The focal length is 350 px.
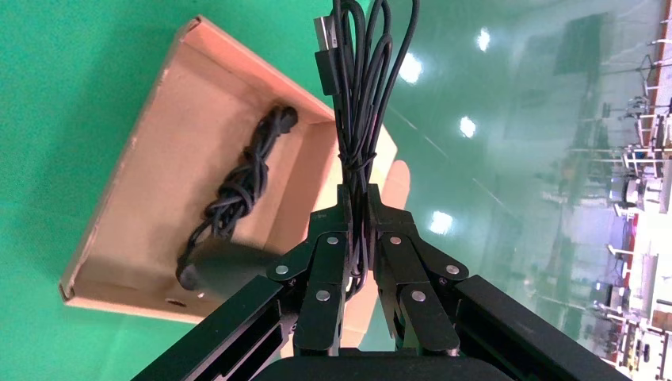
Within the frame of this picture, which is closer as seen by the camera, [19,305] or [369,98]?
[369,98]

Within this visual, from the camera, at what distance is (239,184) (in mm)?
339

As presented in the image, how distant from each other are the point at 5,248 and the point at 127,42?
0.180 metres

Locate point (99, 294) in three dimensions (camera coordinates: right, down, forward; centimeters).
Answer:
(-17.3, 7.3, 24.8)

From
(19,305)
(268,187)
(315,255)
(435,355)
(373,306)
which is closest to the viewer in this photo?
(435,355)

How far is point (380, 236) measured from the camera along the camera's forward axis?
11.6 cm

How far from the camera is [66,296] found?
23.0 cm

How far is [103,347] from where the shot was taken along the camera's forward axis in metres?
0.284

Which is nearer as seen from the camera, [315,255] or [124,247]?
[315,255]

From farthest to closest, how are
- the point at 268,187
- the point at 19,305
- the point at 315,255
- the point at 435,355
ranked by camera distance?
the point at 268,187 → the point at 19,305 → the point at 315,255 → the point at 435,355

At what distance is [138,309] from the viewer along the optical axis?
252 millimetres

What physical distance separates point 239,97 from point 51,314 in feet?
0.782

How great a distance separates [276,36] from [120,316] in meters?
0.313

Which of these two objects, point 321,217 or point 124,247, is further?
point 124,247

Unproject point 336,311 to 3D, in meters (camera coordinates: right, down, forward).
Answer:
(0.000, 0.028, 0.083)

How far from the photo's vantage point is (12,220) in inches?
9.58

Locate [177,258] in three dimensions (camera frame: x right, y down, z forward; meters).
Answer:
(-0.147, 0.059, 0.316)

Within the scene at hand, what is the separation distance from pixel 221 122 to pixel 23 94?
143 mm

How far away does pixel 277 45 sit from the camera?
1.248 feet

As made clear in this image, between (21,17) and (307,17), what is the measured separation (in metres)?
0.262

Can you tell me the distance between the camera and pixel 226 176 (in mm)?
341

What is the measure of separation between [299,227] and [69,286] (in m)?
0.192

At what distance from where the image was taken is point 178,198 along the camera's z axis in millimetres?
314
